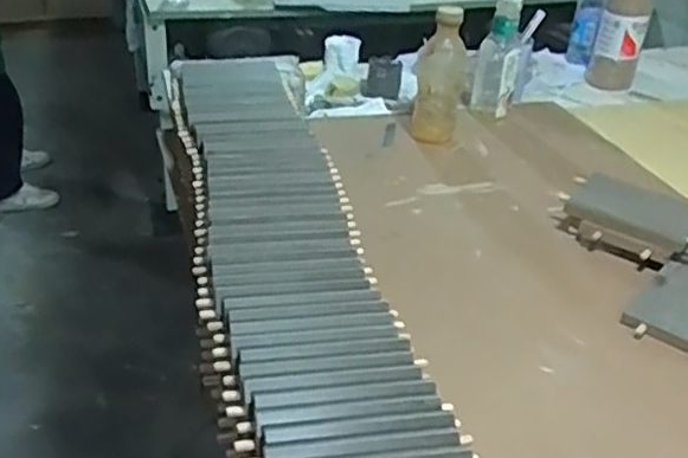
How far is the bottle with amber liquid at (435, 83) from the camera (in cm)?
120.0
